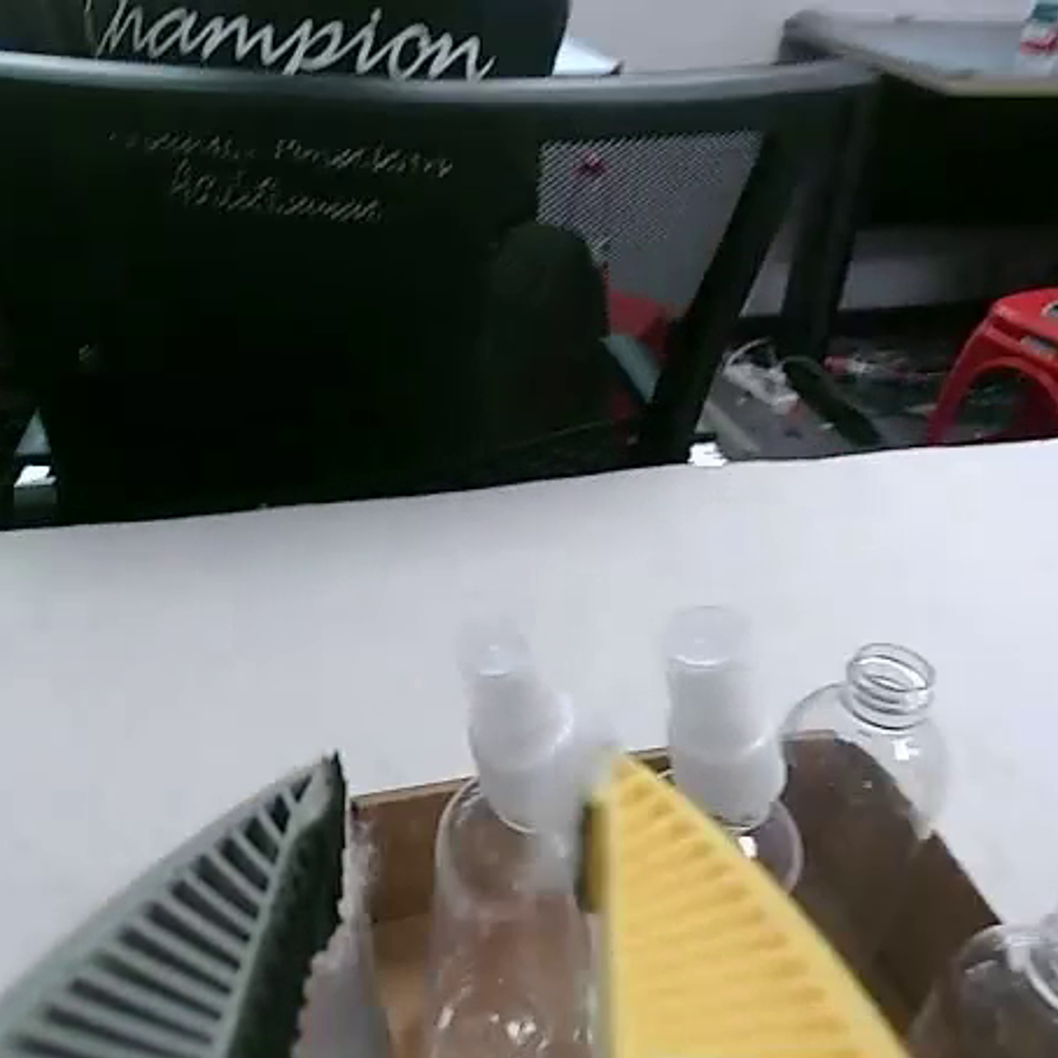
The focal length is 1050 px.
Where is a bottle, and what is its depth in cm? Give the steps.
Position in the image: (728, 763)
Opposite edges: (670, 763), (777, 741)
Size in the image = √((777 − 670)² + (763 − 741)²) = 109 px
Physical size ≈ 2.3 cm
Depth = focal length × physical size / size in the image = 1050 × 2.3 / 109 = 22.2 cm
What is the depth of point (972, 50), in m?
1.77
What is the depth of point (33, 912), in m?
0.33
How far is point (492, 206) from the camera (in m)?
0.55
